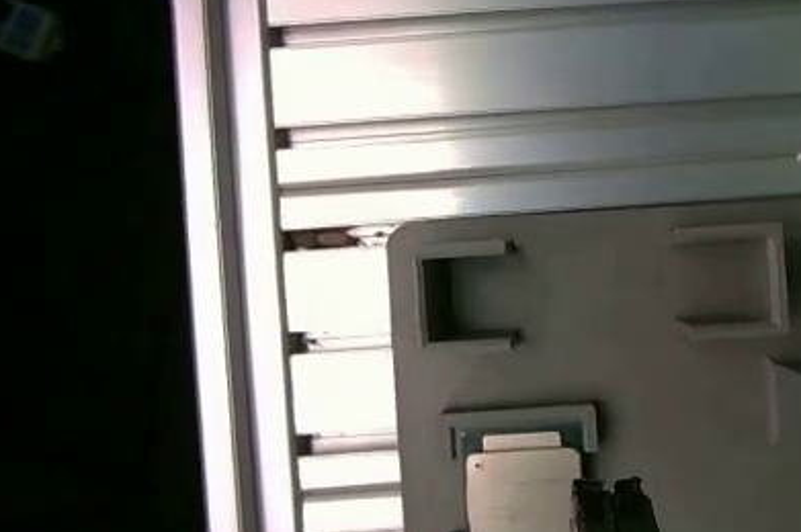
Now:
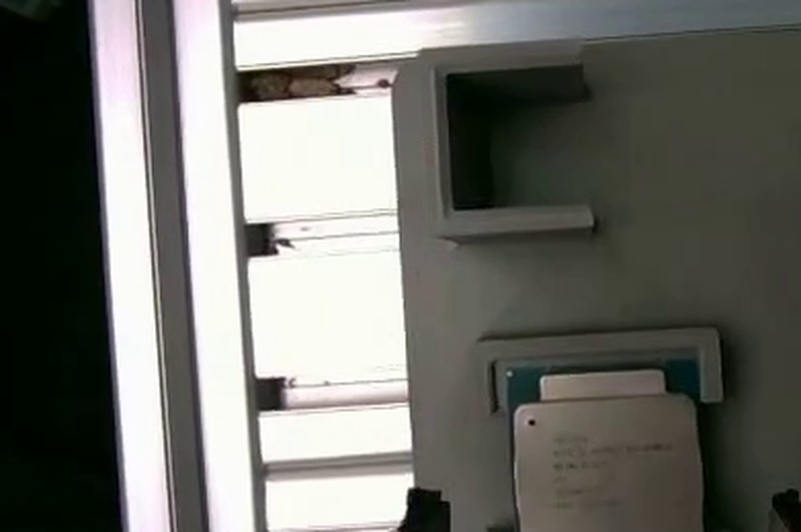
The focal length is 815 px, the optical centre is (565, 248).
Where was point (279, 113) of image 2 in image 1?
[310, 260]
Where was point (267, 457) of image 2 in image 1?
[303, 487]
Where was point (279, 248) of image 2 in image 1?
[309, 345]
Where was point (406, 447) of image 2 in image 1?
[396, 479]
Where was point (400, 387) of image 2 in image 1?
[392, 439]
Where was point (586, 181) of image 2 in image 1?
[514, 307]
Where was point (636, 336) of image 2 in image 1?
[543, 410]
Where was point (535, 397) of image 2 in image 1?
[480, 449]
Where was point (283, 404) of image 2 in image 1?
[313, 450]
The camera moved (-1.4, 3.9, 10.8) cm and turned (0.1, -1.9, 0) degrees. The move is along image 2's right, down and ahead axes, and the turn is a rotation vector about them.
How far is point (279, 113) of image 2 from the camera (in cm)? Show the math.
Match in image 1: (310, 260)
Lens distortion: small
Corrected for the turn = (310, 260) rotated by (-0.1, 1.9, 0) degrees = (339, 261)
Shift in y = 261 − 113 = 148 px
Pixels from centre = 261 − 248 = 13 px
Depth = (focal length × move down − pixels from centre × move ahead) ÷ shift = (815 × 3.9 − 13 × 10.8) ÷ 148 = (3178.5 − 140.4) ÷ 148 = 3038.1 ÷ 148 = 20.5 cm
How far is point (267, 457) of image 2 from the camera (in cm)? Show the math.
Match in image 1: (303, 487)
Lens distortion: small
Corrected for the turn = (303, 487) rotated by (-0.1, 1.9, 0) degrees = (332, 486)
Shift in x = 332 − 267 = 65 px
Pixels from centre = 332 − 565 = -233 px
Depth = (focal length × move right − pixels from centre × move ahead) ÷ shift = (815 × (-1.4) − (-233) × 10.8) ÷ 65 = (-1141 − (-2516.4)) ÷ 65 = 1375.4 ÷ 65 = 21.2 cm
